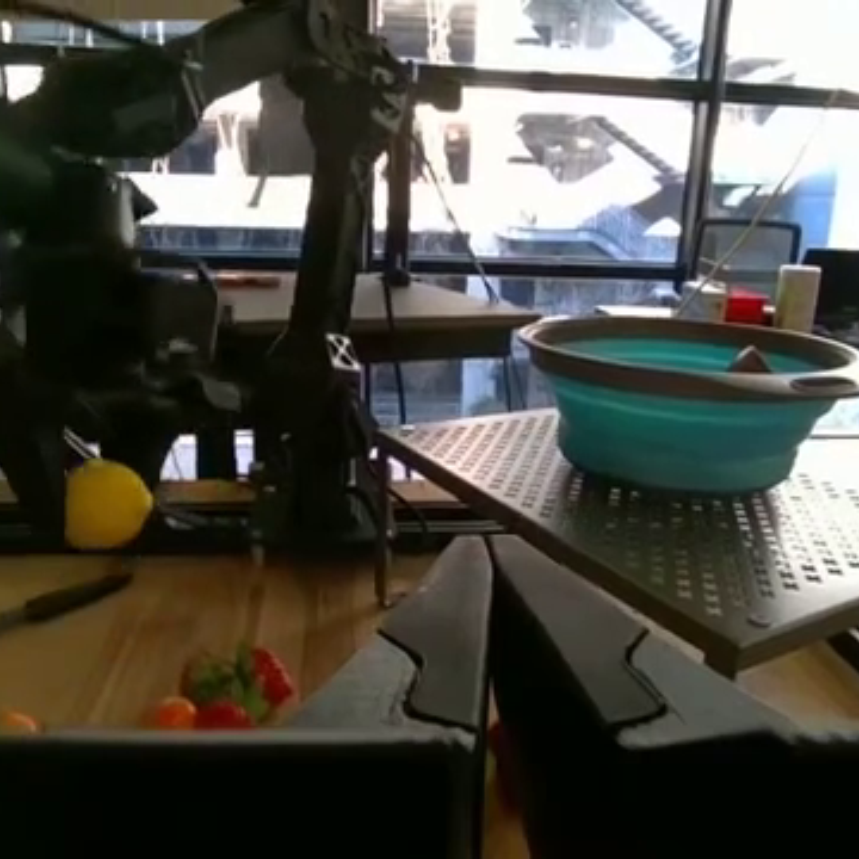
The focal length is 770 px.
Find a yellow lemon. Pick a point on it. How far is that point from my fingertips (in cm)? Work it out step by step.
Where the fingertips would meet: at (498, 558), depth: about 10.9 cm
Yellow lemon: at (108, 499), depth: about 37.9 cm
Forward = object depth - fingertip depth = 37.9 - 10.9 = 27.0 cm
Right of the fingertips: about -16.6 cm
Down from the fingertips: about 1.7 cm
Straight-line distance = sqrt(forward^2 + right^2 + down^2) = sqrt(27.0^2 + (-16.6)^2 + 1.7^2) = 31.7 cm
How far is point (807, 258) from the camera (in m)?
2.427
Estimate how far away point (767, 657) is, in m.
0.298
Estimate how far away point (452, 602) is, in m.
0.081
